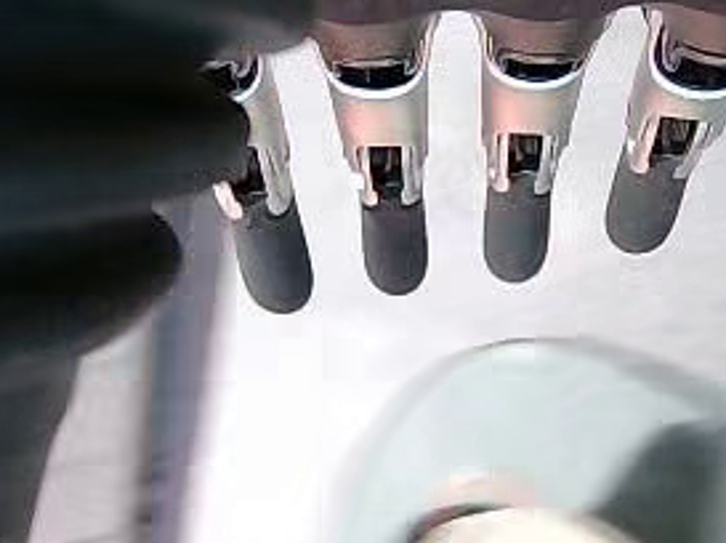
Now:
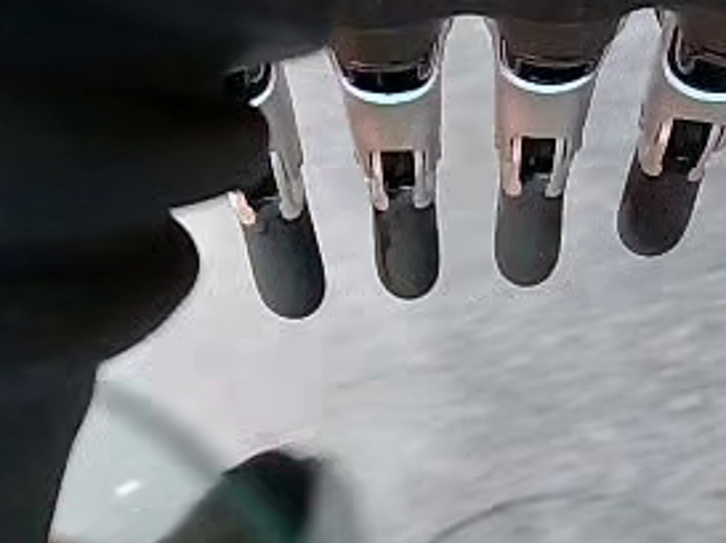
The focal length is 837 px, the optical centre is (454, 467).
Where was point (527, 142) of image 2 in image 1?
on the gripper
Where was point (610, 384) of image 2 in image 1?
out of view
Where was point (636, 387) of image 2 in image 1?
out of view
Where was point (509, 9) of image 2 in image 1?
on the gripper
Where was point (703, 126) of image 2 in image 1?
on the gripper
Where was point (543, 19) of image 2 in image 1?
on the gripper
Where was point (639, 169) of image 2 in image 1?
on the gripper
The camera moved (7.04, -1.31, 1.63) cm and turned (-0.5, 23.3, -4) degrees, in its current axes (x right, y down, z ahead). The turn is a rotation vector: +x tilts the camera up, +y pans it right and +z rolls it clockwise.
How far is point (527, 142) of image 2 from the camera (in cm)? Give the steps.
Match in image 1: it moves with the camera, so can't triangulate
Estimated depth ~ 14.5 cm
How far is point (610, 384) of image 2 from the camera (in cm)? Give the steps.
Match in image 1: out of view, so can't triangulate
Estimated depth ~ 67.2 cm
